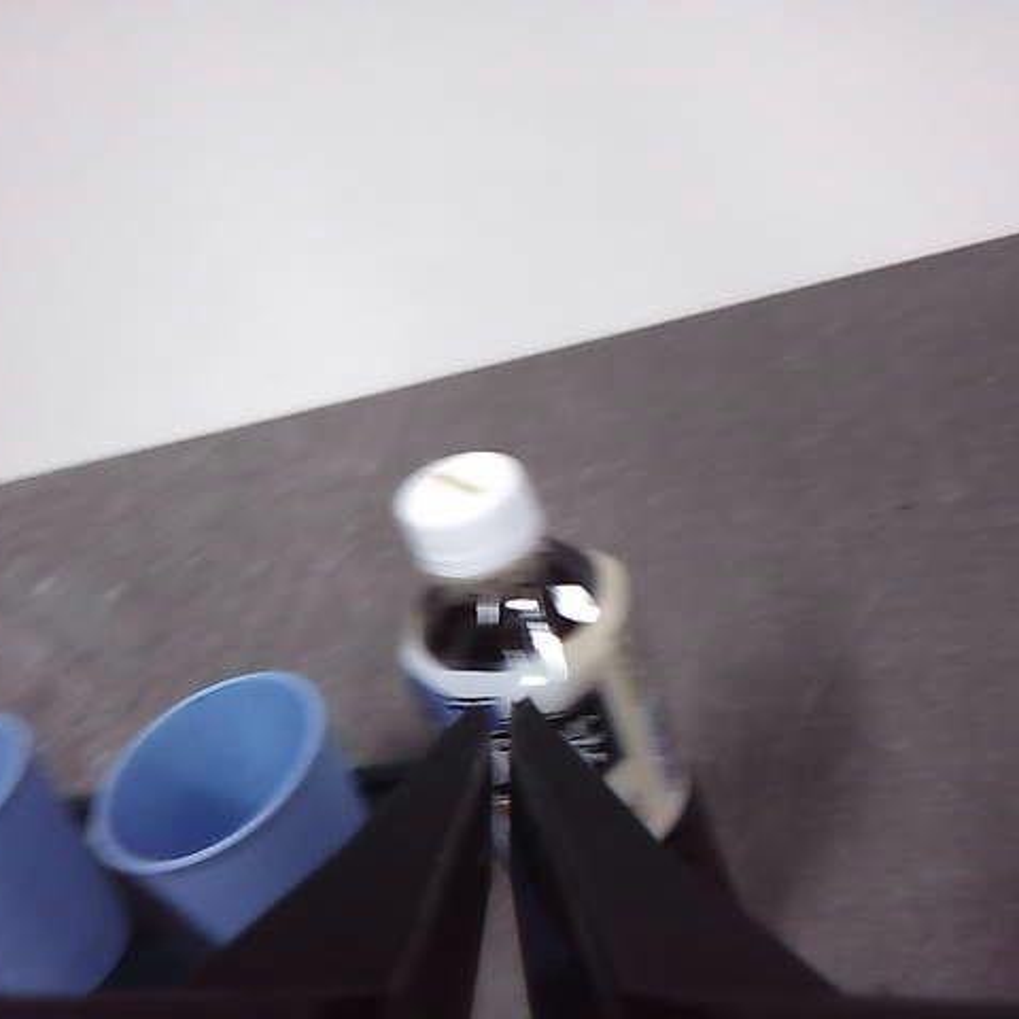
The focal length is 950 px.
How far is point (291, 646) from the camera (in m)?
0.556
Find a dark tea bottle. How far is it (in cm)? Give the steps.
Pixel: (529, 650)
Edge pixels: (414, 685), (625, 627)
Size in the image = √((625 − 414)² + (685 − 627)²) = 219 px
Actual size ≈ 5.5 cm
Distance from the camera = focal length × actual size / size in the image = 950 × 5.5 / 219 = 23.9 cm
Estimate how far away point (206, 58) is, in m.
0.674
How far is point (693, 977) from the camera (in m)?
0.067
